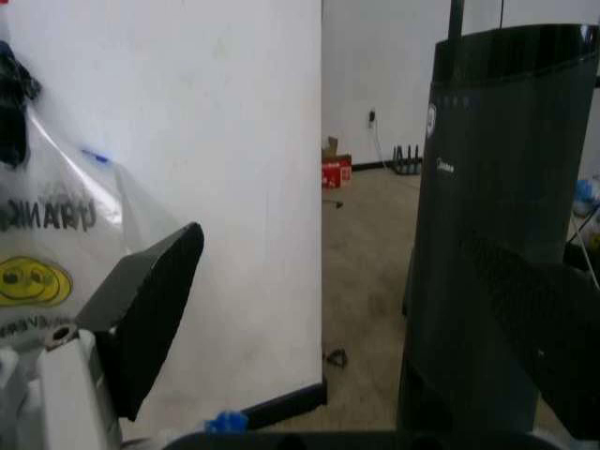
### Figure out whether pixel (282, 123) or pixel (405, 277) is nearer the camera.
Pixel (282, 123)

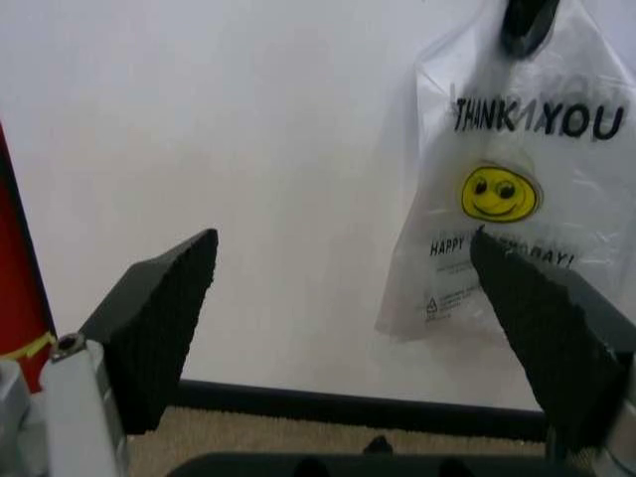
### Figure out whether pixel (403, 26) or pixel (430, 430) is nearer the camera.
Pixel (403, 26)

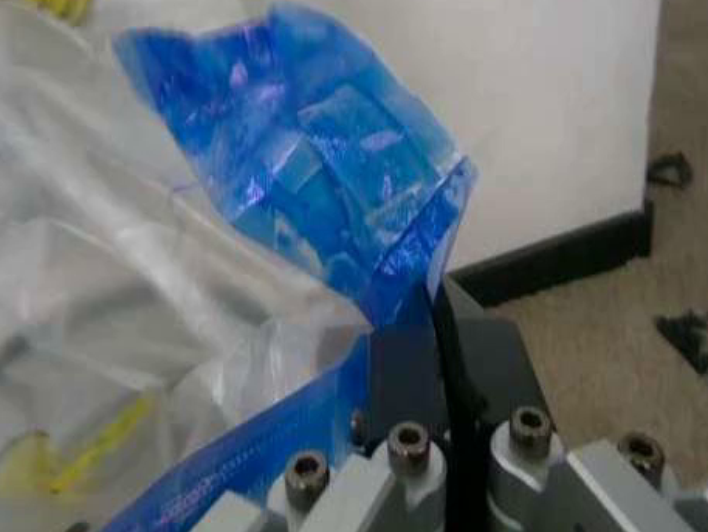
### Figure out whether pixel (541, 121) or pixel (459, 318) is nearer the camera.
Pixel (459, 318)

